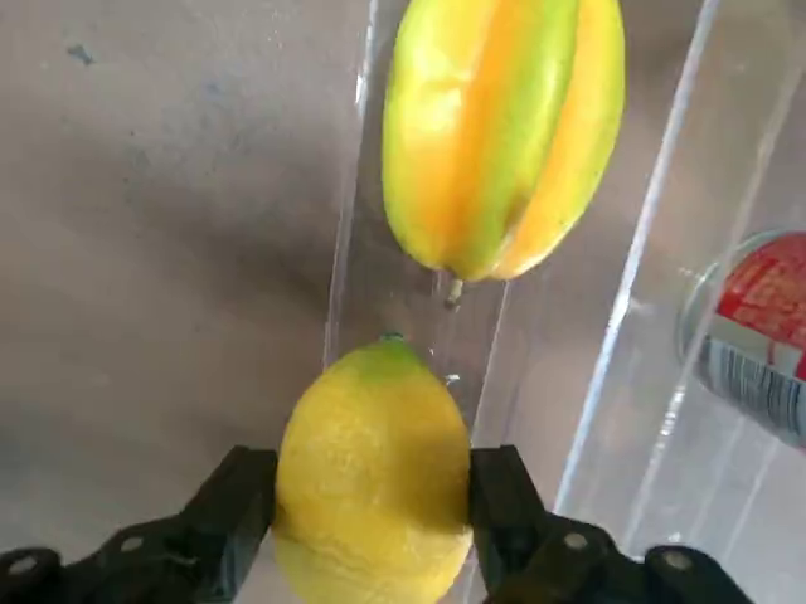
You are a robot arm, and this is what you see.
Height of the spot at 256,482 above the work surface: 9 cm
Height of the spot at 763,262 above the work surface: 9 cm
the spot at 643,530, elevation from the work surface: 0 cm
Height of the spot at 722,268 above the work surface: 8 cm
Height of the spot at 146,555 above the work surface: 11 cm
